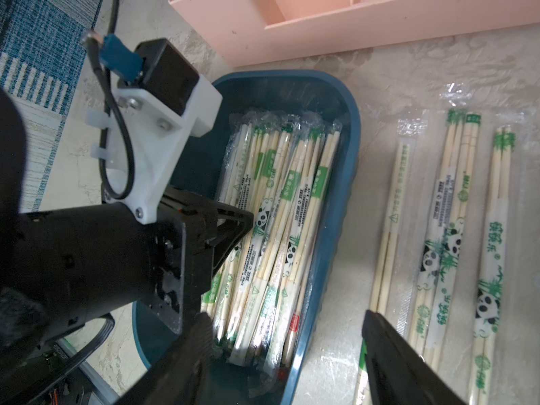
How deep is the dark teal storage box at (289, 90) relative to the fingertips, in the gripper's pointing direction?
0.148 m more.
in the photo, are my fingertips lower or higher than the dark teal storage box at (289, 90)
The fingertips are lower in the photo.
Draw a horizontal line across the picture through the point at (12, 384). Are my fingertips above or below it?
In the picture, the fingertips are above the point at (12, 384).
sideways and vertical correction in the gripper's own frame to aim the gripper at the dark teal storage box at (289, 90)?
Go 0.001 m to the left and 0.080 m up.
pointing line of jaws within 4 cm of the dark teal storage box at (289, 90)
No.
